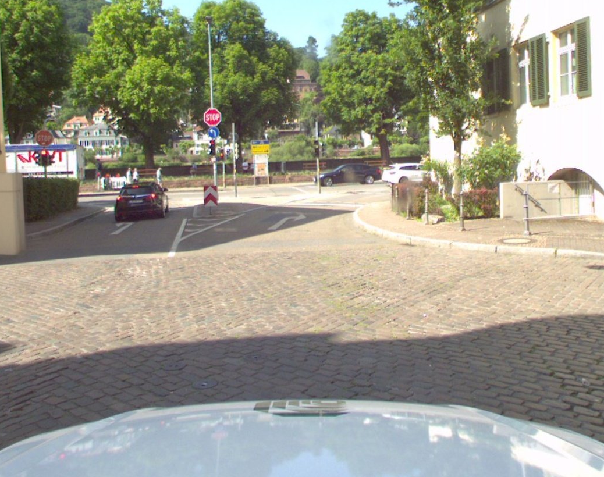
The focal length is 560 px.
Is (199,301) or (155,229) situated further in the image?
(155,229)

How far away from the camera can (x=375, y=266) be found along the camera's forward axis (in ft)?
29.9

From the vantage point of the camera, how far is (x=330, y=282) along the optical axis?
8.00 metres

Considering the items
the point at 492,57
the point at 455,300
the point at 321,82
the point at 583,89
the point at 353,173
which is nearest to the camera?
the point at 455,300

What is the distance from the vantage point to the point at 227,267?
375 inches

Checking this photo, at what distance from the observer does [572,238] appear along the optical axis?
10.8 metres

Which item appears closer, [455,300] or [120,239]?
[455,300]

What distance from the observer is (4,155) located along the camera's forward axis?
65.2ft

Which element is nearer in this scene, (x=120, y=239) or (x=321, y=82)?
(x=120, y=239)

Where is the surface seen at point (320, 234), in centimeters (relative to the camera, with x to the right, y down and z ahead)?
(46, -15, 1434)

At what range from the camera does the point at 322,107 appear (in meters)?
56.8

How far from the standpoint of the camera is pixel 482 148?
51.0 feet

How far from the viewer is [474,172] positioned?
16.1 meters

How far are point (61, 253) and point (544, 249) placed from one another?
9.82 metres

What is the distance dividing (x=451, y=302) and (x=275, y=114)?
43.2 metres

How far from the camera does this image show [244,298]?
7.13 meters

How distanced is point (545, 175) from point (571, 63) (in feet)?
9.89

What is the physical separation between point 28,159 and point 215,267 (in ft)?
106

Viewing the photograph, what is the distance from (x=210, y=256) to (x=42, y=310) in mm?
4432

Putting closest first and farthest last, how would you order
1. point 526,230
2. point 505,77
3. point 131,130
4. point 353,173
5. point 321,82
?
point 526,230 < point 505,77 < point 353,173 < point 131,130 < point 321,82

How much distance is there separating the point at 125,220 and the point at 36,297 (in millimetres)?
13843

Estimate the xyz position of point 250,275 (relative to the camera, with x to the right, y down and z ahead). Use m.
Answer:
(-0.80, 0.53, 8.70)

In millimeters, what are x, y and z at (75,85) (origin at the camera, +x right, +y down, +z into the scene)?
(-17723, -11836, 42787)
